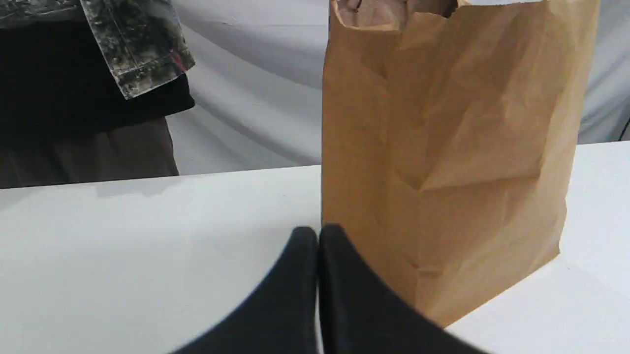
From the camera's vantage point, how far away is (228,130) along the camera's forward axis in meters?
1.27

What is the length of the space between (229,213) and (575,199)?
1.467 feet

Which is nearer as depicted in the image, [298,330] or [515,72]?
[298,330]

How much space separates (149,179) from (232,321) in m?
0.66

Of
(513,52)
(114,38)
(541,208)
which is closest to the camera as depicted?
(513,52)

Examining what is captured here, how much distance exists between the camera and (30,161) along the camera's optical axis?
2.185ft

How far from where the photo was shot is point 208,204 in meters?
0.61

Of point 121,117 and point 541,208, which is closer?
point 541,208

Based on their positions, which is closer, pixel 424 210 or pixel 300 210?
pixel 424 210

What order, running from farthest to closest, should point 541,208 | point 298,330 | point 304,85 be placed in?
point 304,85 > point 541,208 > point 298,330

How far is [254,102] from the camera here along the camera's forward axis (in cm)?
124.3

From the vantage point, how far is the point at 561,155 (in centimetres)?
37.6

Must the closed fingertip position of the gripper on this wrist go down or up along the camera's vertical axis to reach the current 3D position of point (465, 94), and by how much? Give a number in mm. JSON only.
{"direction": "up", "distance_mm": 67}

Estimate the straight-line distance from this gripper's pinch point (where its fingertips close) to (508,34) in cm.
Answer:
22.5

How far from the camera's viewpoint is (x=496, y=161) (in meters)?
0.33

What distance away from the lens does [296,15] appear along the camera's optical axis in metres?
1.16

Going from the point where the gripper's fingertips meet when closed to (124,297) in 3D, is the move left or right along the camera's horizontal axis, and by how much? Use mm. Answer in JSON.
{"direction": "left", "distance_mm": 183}

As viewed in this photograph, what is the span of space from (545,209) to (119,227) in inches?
18.83

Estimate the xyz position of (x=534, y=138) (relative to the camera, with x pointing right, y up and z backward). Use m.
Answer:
(0.165, 0.009, -0.327)

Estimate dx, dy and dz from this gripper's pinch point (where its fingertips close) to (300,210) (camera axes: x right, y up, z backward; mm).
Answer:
(-13, -48, -455)

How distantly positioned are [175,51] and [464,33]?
0.43 m

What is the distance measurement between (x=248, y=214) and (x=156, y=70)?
228 millimetres

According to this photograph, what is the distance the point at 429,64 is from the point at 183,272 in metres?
0.33

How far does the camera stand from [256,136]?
1279 mm

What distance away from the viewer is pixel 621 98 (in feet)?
4.18

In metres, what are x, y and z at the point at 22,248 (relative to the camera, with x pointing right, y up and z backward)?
(-0.336, -0.113, -0.523)

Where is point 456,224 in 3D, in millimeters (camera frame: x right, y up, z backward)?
(115, -58, -350)
